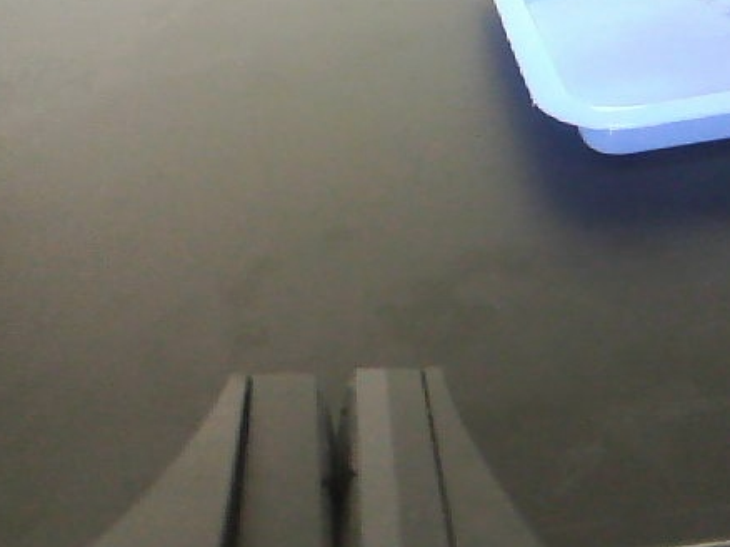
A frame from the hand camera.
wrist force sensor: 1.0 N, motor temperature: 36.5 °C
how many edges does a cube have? twelve edges
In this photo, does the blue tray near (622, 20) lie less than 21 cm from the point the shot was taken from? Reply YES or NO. NO
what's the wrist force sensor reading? the wrist force sensor reads 1.0 N.
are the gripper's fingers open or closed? they're closed, or very nearly so.
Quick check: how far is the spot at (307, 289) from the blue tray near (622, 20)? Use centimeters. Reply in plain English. Around 24.4 cm.
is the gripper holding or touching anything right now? no, there's nothing in the gripper.
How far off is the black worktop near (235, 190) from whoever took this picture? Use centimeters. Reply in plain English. It's about 39.1 cm away.
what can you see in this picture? a pair of gripper fingers over a dark, plain surface, with part of a light blue plastic tray or container in the top right corner.
